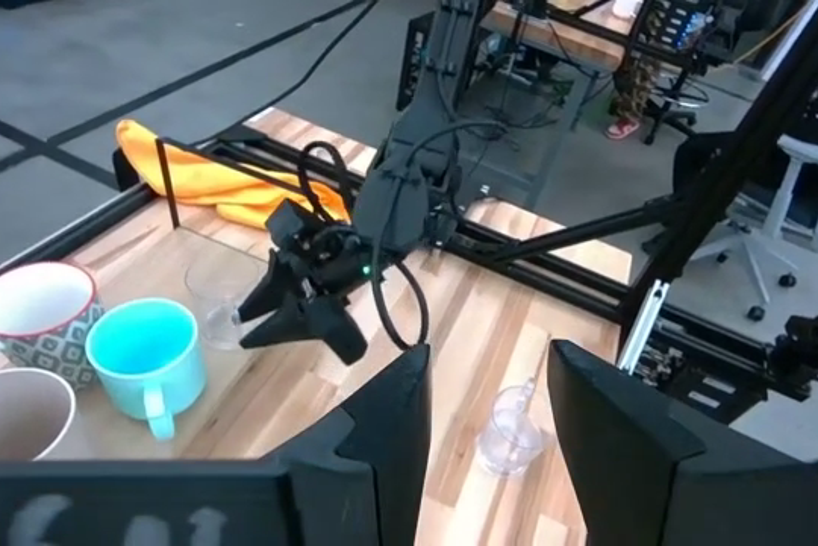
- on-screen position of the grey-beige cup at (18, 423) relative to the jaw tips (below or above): below
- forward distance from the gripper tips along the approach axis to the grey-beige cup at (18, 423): 20.0 cm
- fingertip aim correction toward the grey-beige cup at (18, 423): left by 32.1 cm; down by 16.6 cm
